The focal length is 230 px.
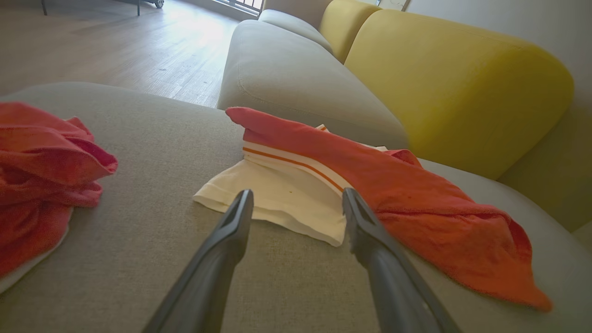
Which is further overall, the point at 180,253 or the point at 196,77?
the point at 196,77

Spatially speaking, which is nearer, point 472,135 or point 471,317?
point 471,317

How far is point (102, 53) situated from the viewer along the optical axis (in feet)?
3.470

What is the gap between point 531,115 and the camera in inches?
22.14

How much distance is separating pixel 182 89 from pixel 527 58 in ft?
4.004

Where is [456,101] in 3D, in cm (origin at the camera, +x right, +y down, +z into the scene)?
(44.1, -15.6, 60.5)

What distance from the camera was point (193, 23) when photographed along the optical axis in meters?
1.909

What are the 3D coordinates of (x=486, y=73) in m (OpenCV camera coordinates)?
(0.483, -0.216, 0.553)

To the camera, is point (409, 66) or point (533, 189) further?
point (409, 66)

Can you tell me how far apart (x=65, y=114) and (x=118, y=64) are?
3.462 feet

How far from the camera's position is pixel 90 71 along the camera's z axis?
920mm

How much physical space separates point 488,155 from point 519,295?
549 millimetres

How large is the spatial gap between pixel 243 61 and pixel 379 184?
0.578 meters

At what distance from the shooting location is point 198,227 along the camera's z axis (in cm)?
18.4

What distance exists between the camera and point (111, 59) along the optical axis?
3.441ft

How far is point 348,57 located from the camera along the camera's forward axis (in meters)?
1.335

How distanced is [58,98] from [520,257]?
574 millimetres

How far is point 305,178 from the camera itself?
23.9 centimetres

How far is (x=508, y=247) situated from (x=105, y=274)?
368mm

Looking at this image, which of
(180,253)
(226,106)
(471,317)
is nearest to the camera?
(180,253)

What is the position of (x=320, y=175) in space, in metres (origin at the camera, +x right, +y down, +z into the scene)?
(0.027, 0.018, 0.235)

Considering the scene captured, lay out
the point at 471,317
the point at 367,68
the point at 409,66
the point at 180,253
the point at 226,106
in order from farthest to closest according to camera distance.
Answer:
the point at 367,68
the point at 409,66
the point at 226,106
the point at 471,317
the point at 180,253

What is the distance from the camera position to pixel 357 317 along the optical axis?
6.65 inches
